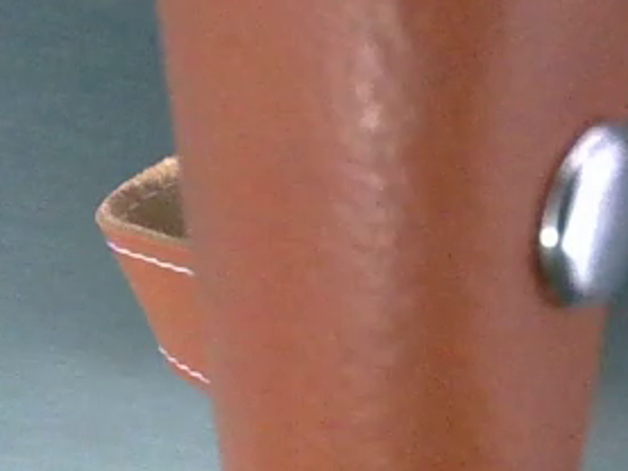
The spot at (572, 143) appears at a camera distance of forty-three millimetres.
The distance from the camera to the spot at (146, 21) is one hundred fifty millimetres.
The distance from the camera to the spot at (44, 275) is one hundred fifty-three millimetres.
